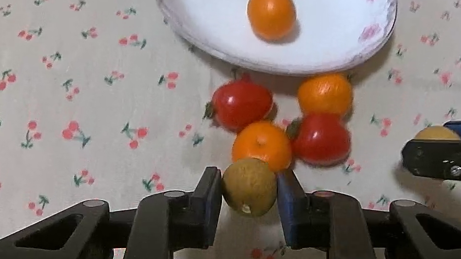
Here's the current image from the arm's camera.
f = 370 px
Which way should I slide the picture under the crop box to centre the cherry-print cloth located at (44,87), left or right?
right
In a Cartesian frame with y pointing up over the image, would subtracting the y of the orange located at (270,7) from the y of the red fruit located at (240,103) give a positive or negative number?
negative
